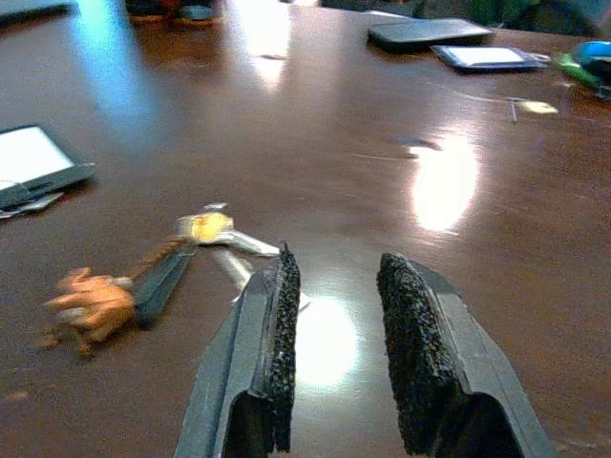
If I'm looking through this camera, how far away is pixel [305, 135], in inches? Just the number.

12

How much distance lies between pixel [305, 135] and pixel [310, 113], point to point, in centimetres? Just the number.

4

